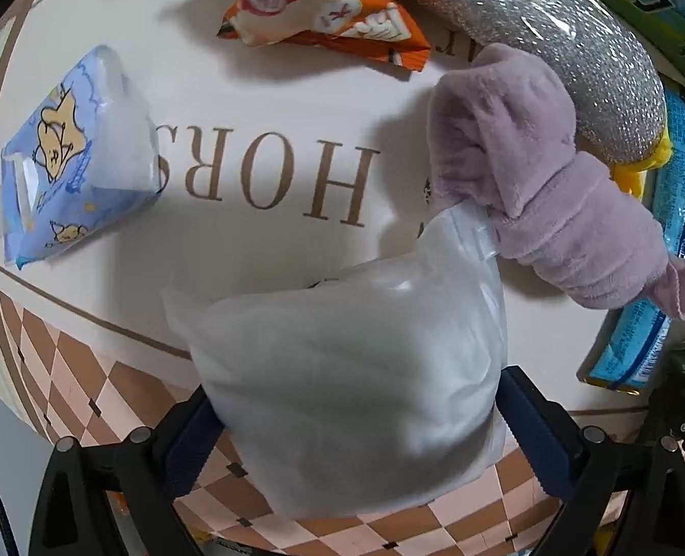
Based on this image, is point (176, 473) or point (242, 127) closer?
point (176, 473)

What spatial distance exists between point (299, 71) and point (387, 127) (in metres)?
0.033

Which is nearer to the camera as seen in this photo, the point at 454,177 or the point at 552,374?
the point at 454,177

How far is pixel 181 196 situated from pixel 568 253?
117mm

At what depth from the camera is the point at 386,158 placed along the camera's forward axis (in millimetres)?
87

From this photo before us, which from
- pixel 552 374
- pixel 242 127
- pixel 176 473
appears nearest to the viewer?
pixel 176 473

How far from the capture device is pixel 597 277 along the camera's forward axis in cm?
6.4

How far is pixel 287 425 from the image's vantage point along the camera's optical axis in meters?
0.090

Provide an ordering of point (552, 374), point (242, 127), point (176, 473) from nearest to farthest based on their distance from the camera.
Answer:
point (176, 473) → point (242, 127) → point (552, 374)

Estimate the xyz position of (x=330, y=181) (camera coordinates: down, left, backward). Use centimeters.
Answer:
(-2.9, 0.4, -9.0)

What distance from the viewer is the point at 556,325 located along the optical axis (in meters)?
0.100

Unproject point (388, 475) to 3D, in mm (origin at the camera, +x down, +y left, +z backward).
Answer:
(67, -14, -90)

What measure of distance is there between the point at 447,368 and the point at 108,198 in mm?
122

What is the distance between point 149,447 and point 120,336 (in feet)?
0.240

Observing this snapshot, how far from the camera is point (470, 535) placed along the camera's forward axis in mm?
156

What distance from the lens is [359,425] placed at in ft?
0.286

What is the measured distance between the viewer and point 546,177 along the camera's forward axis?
0.058 meters

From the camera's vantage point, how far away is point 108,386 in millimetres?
128

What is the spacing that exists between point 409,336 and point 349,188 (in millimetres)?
46

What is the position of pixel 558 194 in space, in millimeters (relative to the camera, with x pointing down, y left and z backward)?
(-20, -50, -58)

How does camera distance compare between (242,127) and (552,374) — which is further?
(552,374)

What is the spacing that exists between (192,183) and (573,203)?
0.362ft

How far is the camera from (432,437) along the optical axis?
87 mm
